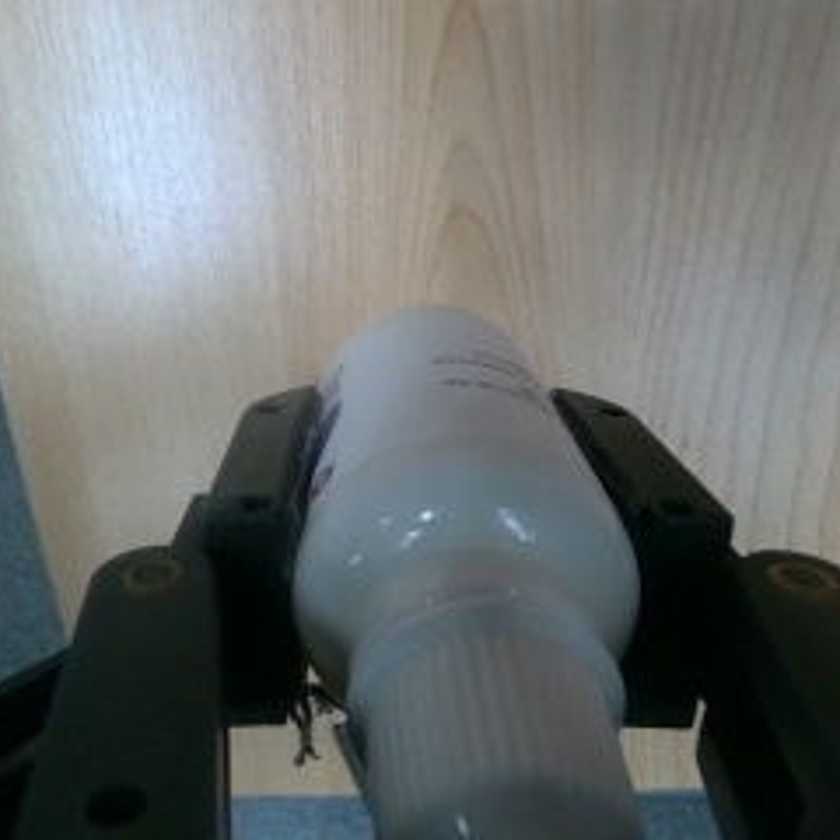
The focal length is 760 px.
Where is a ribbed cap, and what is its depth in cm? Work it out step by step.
Position in the image: (484, 687)
Edge pixels: (356, 731), (614, 719)
Size in the image = sqrt((614 - 356)^2 + (731 - 719)^2) = 258 px
Real size: about 2.0 cm
Distance = focal length * real size / size in the image = 760 * 2.0 / 258 = 5.9 cm
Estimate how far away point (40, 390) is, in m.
0.208
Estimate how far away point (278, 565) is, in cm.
7.6
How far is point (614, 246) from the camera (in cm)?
18.6
